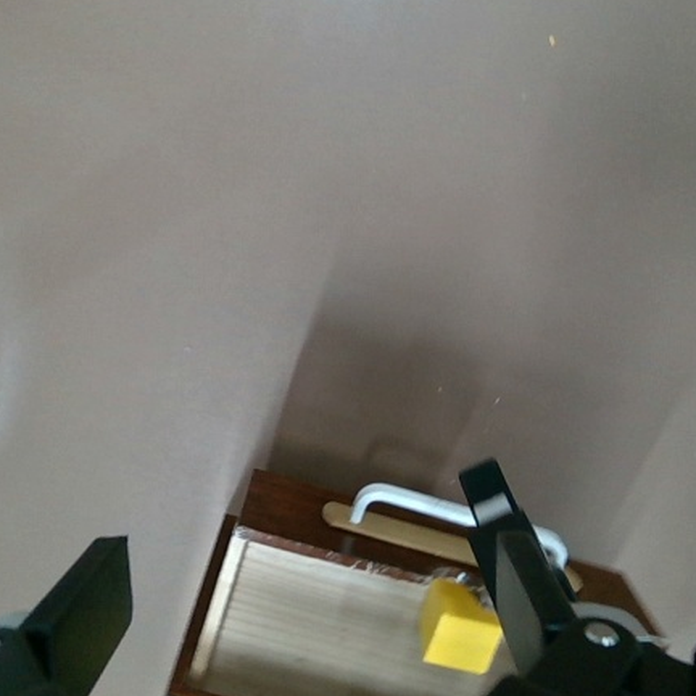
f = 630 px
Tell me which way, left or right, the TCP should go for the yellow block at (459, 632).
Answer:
Right
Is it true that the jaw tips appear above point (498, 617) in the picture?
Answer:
Yes
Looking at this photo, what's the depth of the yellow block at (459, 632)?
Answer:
46.2 cm
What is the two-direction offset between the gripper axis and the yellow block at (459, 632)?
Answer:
Right by 9.1 cm; down by 20.9 cm
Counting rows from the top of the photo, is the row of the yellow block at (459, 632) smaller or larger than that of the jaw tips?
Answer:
Larger
